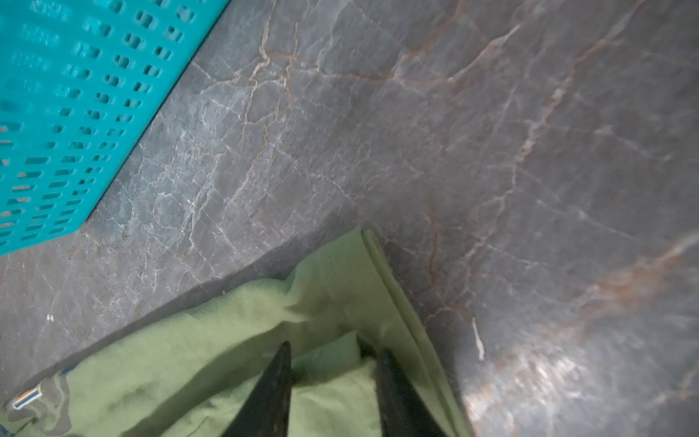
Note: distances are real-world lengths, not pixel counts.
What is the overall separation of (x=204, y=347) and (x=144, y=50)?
14.1cm

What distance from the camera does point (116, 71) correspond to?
112 millimetres

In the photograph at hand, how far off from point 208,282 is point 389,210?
11.3 cm

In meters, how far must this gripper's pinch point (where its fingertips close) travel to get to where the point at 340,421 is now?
0.03

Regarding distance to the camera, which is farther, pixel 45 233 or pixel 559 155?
pixel 45 233

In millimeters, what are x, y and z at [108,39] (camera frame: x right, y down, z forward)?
(-92, -68, 99)

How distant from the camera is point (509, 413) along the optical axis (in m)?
0.09

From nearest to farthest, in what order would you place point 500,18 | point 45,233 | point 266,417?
point 266,417, point 500,18, point 45,233

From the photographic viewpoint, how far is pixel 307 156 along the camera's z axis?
0.12 meters

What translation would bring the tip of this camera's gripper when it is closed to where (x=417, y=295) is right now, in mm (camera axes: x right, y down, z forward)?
(35, -21, 6)

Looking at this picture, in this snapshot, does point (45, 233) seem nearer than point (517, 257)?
No

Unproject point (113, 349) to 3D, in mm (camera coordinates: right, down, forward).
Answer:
(-154, 85, 169)

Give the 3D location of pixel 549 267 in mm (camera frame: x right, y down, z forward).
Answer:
(73, 16, 83)

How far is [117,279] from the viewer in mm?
182

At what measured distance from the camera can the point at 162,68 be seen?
0.415 feet

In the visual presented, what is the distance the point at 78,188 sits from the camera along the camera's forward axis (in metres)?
0.15

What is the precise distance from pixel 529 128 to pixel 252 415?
0.383 feet

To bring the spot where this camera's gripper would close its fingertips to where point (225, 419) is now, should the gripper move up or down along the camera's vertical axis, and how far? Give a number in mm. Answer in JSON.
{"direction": "down", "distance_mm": 48}

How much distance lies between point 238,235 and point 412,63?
0.11 meters

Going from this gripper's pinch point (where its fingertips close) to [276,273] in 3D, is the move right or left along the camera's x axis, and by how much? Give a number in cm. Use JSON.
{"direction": "left", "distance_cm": 3.0}

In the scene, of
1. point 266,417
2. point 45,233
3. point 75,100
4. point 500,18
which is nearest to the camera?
point 266,417

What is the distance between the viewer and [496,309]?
9.0 cm

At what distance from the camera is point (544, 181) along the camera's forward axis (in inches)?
3.24

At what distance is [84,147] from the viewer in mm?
133

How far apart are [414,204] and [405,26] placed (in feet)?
0.21

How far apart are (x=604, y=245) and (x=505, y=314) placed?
36 mm

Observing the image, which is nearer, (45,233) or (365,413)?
(365,413)
